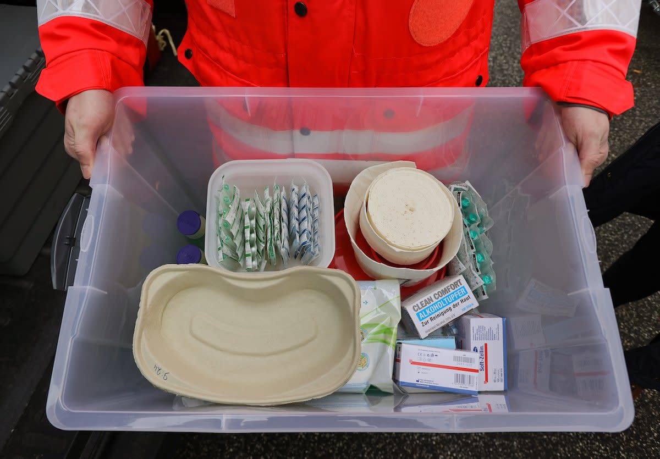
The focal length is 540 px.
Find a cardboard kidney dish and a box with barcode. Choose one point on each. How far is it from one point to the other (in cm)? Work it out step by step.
Cardboard kidney dish: at (247, 333), depth ≈ 58.2 cm
Box with barcode: at (435, 369), depth ≈ 59.4 cm
Difference in the image plane ≈ 20.8 cm
Depth difference = 59.4 - 58.2 = 1.2 cm
Total distance = √(difference in the image plane² + depth difference²) = √(20.8² + 1.2²) = 20.8 cm
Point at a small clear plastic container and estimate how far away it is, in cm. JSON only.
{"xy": [268, 178], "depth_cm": 67.3}
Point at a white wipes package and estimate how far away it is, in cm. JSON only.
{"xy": [376, 336], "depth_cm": 59.8}
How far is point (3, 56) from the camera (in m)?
0.852
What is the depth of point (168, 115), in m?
0.650
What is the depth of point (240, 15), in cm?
54.6
